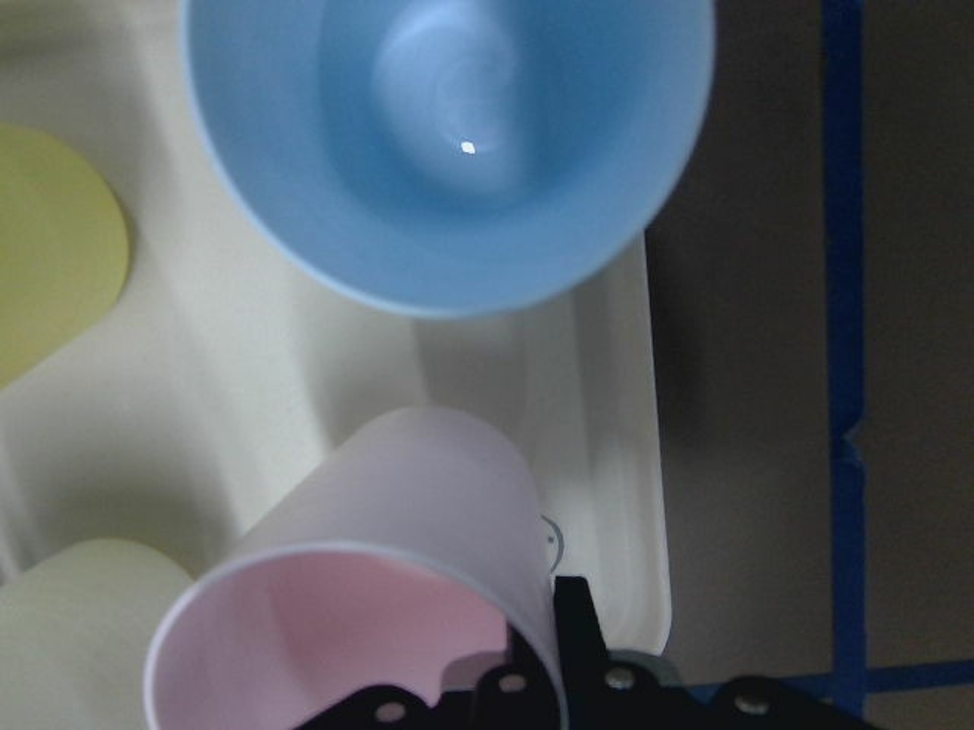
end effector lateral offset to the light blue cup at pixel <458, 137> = 0.021 metres left
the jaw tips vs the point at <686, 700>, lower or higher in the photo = higher
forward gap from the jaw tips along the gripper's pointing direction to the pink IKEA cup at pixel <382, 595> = 0.028 metres
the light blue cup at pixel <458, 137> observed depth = 0.186 metres
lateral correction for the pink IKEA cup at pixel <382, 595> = left
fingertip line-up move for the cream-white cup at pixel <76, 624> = 0.121 metres left and 0.012 metres down
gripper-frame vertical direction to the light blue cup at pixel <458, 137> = up
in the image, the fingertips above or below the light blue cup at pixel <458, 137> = below
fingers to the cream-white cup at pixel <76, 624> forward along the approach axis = 0.021 metres
